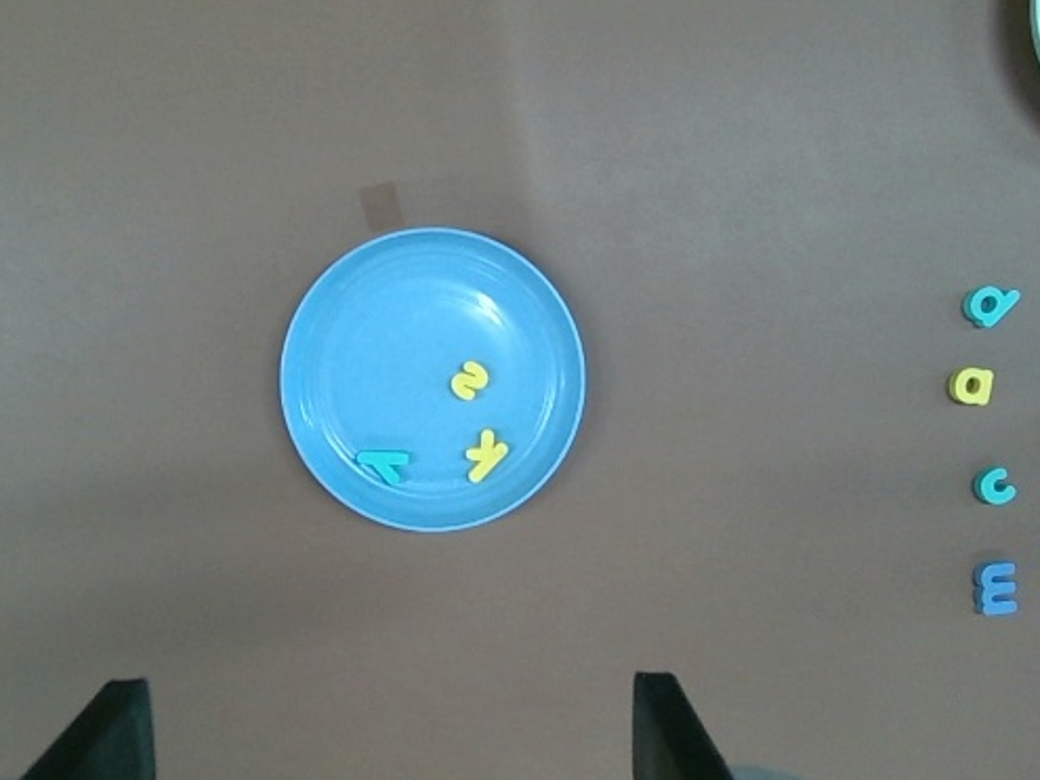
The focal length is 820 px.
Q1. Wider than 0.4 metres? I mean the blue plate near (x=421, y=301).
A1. No.

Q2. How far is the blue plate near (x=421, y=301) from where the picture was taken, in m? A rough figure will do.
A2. 0.54

